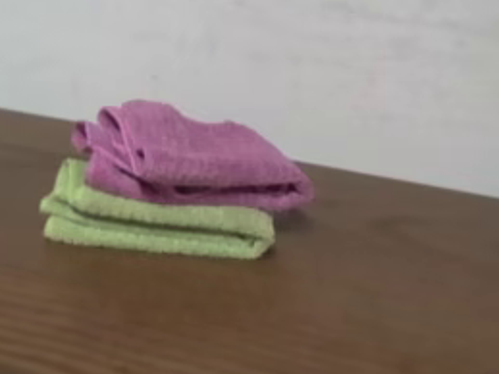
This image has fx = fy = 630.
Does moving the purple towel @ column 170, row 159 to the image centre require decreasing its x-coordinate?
no
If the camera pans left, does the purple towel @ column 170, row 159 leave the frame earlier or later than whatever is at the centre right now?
later
